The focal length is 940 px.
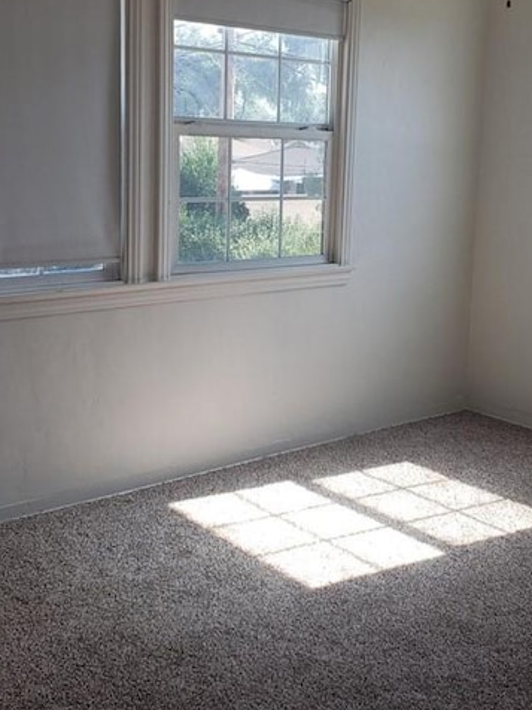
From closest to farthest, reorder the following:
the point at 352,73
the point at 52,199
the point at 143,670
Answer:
1. the point at 143,670
2. the point at 52,199
3. the point at 352,73

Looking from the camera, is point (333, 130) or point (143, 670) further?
point (333, 130)

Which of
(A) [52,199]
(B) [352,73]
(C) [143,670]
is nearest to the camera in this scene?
(C) [143,670]

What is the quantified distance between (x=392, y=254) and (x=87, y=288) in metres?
1.72

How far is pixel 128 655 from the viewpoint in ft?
9.31

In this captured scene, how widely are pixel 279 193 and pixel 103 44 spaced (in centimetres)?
109

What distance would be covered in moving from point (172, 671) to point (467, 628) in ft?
3.03

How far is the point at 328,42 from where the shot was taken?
4312mm

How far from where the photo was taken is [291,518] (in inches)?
149

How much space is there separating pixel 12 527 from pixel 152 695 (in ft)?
4.13

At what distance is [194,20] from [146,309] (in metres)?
1.22

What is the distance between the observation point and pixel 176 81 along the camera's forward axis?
3.84 metres

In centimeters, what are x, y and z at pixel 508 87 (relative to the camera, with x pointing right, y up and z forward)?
(129, 142, 483)

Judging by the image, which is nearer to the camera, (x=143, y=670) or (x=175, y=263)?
(x=143, y=670)

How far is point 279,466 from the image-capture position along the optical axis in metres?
4.36

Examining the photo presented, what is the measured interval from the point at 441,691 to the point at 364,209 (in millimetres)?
2534

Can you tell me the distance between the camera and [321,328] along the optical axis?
4568 millimetres

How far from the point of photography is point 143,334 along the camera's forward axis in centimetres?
397

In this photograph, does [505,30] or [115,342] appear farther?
[505,30]

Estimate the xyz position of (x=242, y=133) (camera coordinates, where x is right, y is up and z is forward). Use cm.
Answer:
(-11, 97, 406)

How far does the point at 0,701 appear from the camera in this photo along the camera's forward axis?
2.63 metres

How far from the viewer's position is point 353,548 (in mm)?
3543

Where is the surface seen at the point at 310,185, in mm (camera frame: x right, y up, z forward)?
(212, 806, 4419)
